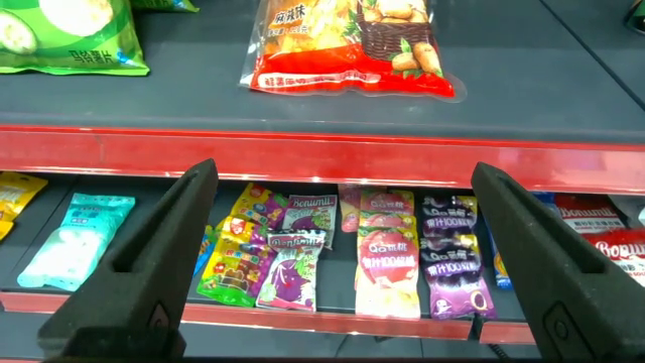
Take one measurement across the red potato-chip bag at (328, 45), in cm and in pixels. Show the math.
Physical size ~ 16.4 cm
Endpoints: (250, 43), (438, 50)
Size in pixels = sqrt((438 - 250)**2 + (50 - 43)**2) = 188 px
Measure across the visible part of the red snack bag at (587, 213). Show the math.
Physical size ~ 11.0 cm
Endpoints: (560, 213), (617, 213)
Size in pixels = 617 - 560 = 57 px
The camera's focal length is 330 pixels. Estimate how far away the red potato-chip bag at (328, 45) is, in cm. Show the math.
Depth = focal length * physical size / size in pixels = 330 * 16.4 / 188 = 28.8 cm
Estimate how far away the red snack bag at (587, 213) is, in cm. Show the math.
Depth = focal length * physical size / size in pixels = 330 * 11.0 / 57 = 63.7 cm
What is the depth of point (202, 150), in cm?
27.1
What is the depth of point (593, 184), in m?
0.27
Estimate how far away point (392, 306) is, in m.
0.58
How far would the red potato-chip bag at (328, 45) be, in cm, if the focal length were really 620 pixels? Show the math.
Depth = focal length * physical size / size in pixels = 620 * 16.4 / 188 = 54.1 cm
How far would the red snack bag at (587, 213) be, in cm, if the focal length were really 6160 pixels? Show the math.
Depth = focal length * physical size / size in pixels = 6160 * 11.0 / 57 = 1188.8 cm
